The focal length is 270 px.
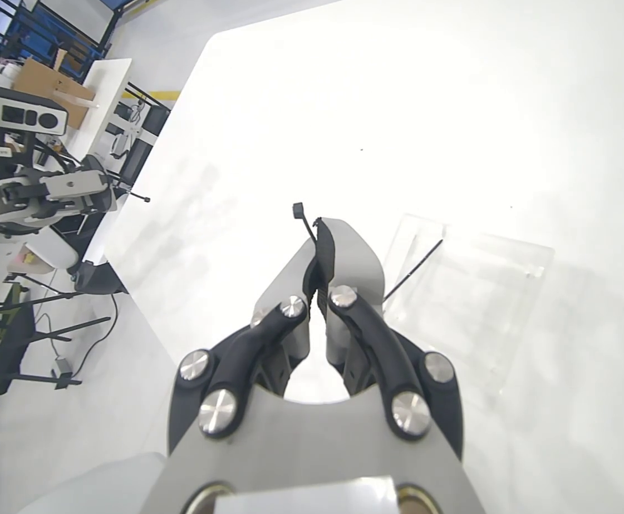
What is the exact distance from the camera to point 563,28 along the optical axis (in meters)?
0.18

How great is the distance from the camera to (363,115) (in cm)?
28.1

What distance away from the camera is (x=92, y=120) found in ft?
4.19

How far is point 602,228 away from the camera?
15.6 cm

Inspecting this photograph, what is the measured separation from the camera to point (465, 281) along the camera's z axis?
195 millimetres

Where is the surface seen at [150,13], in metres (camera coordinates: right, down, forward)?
(-1.991, -3.038, 2.967)

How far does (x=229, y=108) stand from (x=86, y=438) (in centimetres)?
255.3

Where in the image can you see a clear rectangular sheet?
(491, 294)

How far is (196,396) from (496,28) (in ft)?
1.17

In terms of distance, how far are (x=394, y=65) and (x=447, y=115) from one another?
101 millimetres

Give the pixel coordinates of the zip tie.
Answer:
[141, 198]

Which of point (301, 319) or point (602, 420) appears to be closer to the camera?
point (301, 319)

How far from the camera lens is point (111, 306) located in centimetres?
208.2

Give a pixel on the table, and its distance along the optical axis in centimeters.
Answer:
(408, 99), 25.2 centimeters

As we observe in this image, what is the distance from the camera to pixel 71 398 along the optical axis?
2.15 m

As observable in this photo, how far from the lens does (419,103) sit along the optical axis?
0.800 feet

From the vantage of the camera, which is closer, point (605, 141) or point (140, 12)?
point (605, 141)

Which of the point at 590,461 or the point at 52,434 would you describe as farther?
the point at 52,434

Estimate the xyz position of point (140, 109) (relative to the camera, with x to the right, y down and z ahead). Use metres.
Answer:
(-1.621, -1.415, 2.351)

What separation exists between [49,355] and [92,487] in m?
2.98
